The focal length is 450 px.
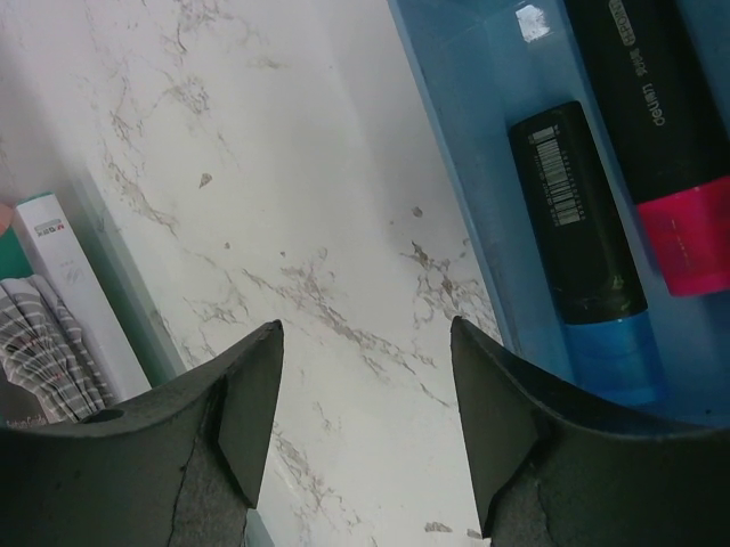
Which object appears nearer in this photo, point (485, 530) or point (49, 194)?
point (485, 530)

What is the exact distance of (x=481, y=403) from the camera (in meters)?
0.110

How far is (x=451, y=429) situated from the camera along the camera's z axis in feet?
0.714

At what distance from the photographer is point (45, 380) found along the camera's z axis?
0.247m

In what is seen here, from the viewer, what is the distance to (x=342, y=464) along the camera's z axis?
0.853 feet

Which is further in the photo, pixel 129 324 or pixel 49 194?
pixel 129 324

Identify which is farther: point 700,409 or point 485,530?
point 700,409

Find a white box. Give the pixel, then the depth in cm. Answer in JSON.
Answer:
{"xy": [67, 285], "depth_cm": 27.2}

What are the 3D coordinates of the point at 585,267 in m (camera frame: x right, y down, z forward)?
(0.071, -0.003, 0.147)

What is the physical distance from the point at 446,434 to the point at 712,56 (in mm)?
180

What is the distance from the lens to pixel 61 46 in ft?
0.889

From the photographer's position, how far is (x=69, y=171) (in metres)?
0.303

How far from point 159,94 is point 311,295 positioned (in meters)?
0.140

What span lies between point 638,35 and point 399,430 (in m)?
0.193

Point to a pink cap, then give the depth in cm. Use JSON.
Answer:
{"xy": [691, 241], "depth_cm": 13.4}

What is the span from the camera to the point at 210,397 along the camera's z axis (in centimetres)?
8.6

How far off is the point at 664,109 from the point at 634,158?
1.5 centimetres

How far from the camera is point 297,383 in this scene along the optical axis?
0.258 metres

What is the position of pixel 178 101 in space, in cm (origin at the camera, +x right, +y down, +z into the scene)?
(-10.4, -9.3, 23.9)

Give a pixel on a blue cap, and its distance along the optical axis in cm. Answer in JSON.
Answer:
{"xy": [616, 360], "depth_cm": 15.0}
